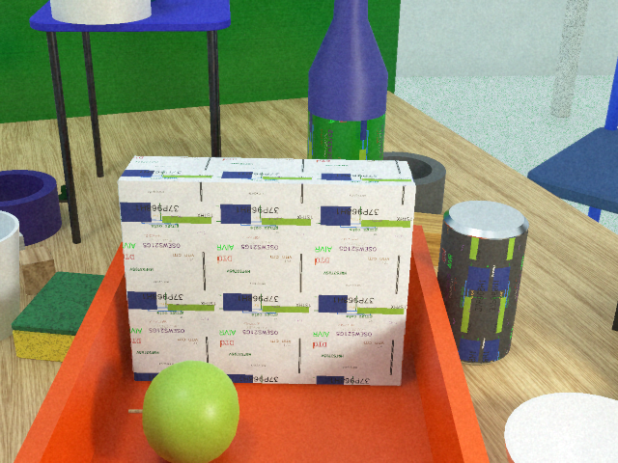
(1) Calculate the distance from the can at pixel (482, 276) to the box at pixel (268, 266). Answer in millimetres. Spell it out.
Solution: one hundred sixty-six millimetres
(2) i need the depth for the can at pixel (482, 276)
Answer in millimetres. Spell it out.
Solution: six hundred five millimetres
(3) What's the range from the camera to the surface at (52, 456) (millimetres)? Spell it out.
Solution: four hundred fifty-two millimetres
(4) Tell me the distance between the camera and the sponge at pixel (54, 316). Answer in millimetres. Spell it out.
Solution: six hundred thirty-nine millimetres
(5) The box at pixel (268, 266) — depth (millimetres)? Spell it out.
Solution: five hundred seventy-one millimetres
